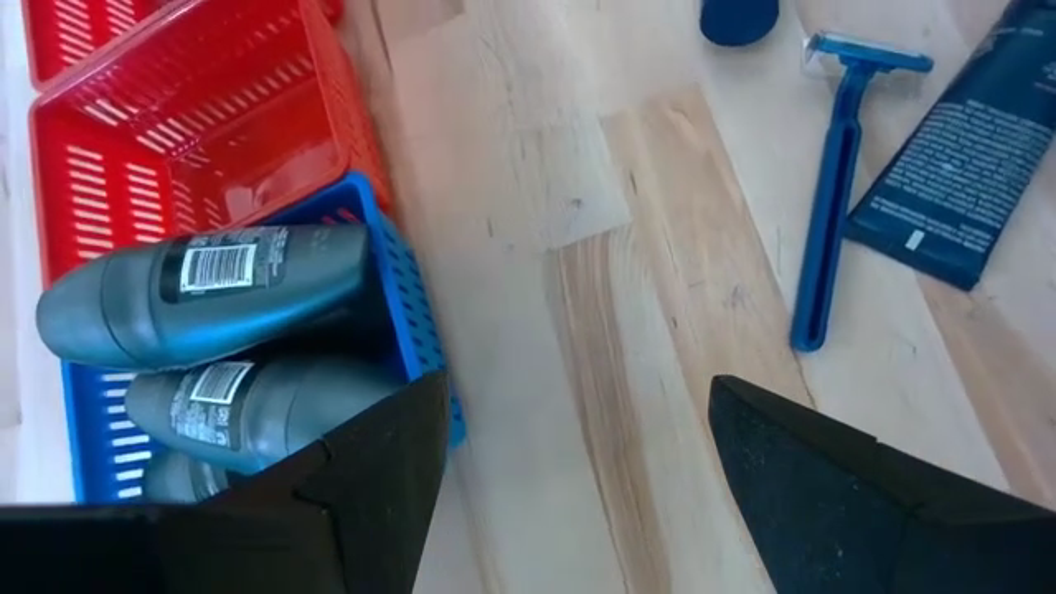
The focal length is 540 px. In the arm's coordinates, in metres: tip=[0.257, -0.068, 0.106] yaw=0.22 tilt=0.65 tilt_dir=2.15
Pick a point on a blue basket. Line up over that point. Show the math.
Blue basket: pixel (405, 330)
Spot straight below the gripper: (630, 416)
Error right in the picture: about -0.068 m
Error up in the picture: about 0.026 m
Picture right, in the arm's axes = (cos(yaw), sin(yaw)) = (cos(0.22), sin(0.22)) = (0.976, 0.218)
Picture up, in the arm's axes = (-sin(yaw), cos(yaw)) = (-0.218, 0.976)
Move = error right * picture right + error up * picture up = -0.068 * (0.976, 0.218) + 0.026 * (-0.218, 0.976) = (-0.072, 0.011) m
New position = tip + move = (0.257, -0.068) + (-0.072, 0.011) = (0.185, -0.057) m
Length of the move = sqrt((-0.072)^2 + 0.011^2) = 0.073 m
Already lined up (within 0.02 m)? 0.073 >= 0.02, so no
